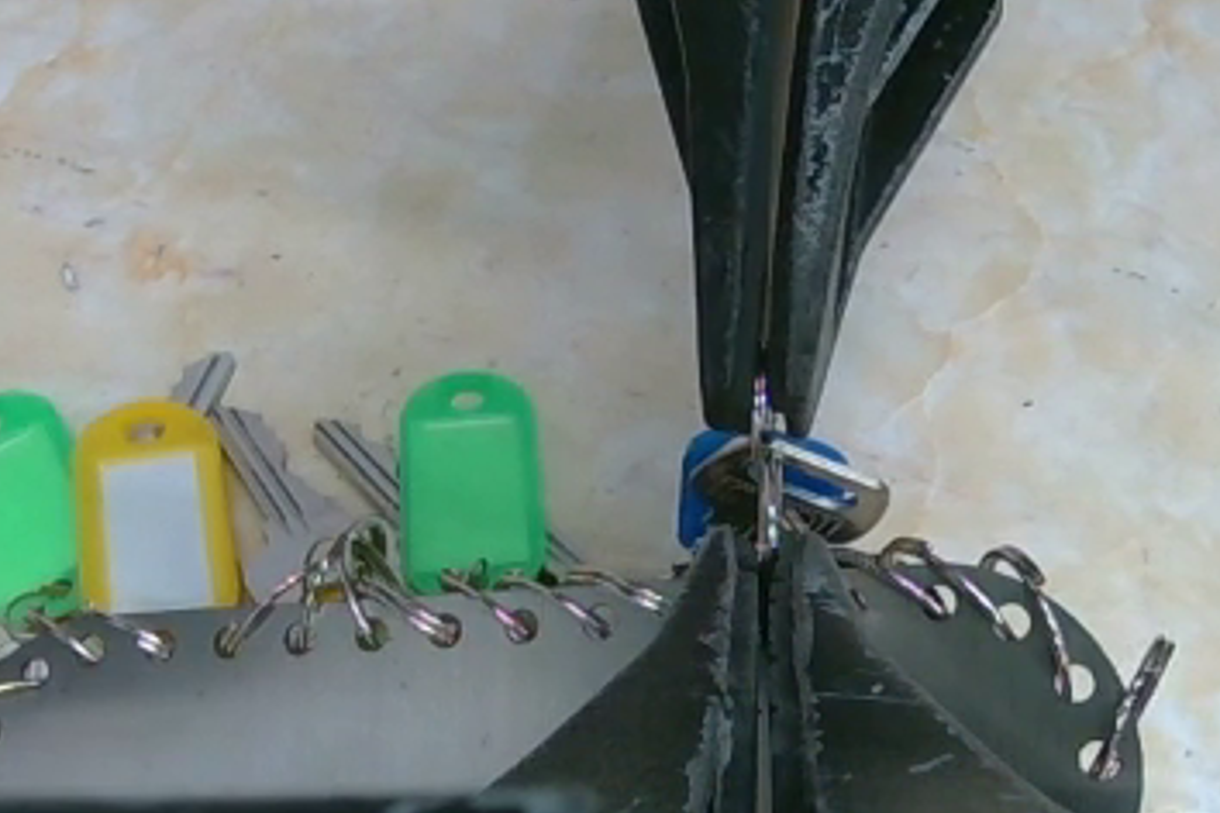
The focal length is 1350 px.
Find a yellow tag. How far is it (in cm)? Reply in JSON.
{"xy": [160, 552], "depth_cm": 20.3}
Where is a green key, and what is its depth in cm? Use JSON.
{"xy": [473, 480], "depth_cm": 20.8}
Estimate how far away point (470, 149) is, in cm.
26.4
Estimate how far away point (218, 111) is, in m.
0.268
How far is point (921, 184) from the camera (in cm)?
26.3
